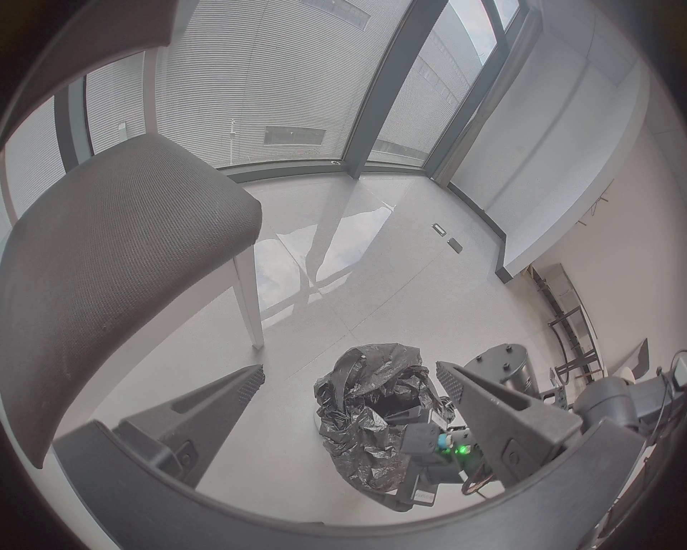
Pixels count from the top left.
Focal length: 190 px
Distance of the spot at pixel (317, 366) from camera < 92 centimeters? Yes
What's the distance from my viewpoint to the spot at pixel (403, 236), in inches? 40.3 inches
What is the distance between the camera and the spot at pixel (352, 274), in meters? 0.739 meters
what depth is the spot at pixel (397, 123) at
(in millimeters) 1203 millimeters
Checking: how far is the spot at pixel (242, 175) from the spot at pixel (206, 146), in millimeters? 231 millimeters
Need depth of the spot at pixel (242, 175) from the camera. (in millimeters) 797 millimeters
